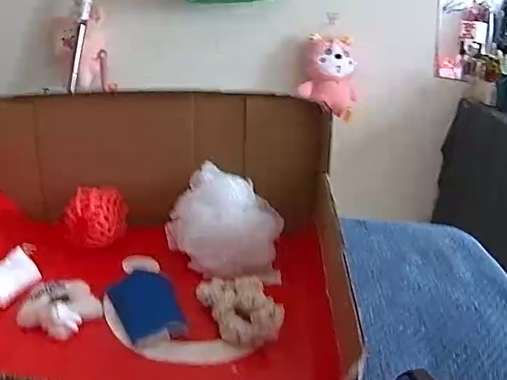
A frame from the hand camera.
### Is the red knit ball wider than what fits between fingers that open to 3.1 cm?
yes

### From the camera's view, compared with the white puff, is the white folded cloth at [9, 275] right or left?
left

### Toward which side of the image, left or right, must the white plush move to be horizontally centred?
right

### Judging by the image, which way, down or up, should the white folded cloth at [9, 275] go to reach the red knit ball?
up

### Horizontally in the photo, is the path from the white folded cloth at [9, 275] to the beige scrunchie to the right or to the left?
right

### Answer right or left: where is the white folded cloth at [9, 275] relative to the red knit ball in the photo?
left

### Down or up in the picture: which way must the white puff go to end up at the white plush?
down

